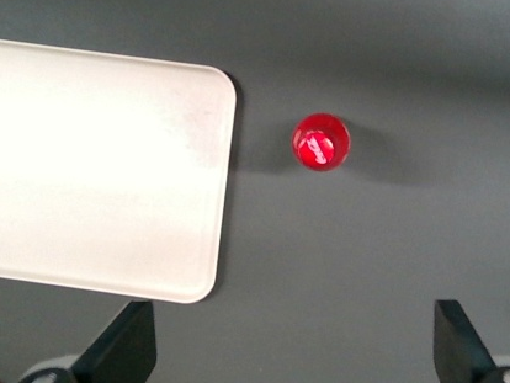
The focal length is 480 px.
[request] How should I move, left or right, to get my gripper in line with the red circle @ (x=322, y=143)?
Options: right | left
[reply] right
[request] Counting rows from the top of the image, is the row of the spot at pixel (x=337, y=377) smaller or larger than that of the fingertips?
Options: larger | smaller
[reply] larger
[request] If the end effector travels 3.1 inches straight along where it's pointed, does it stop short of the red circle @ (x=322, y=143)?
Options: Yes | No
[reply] Yes
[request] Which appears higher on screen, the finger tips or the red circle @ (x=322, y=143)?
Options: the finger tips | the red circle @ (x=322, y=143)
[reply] the red circle @ (x=322, y=143)
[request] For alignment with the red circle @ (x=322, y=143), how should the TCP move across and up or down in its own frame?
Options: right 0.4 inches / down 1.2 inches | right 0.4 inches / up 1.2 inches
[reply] right 0.4 inches / up 1.2 inches
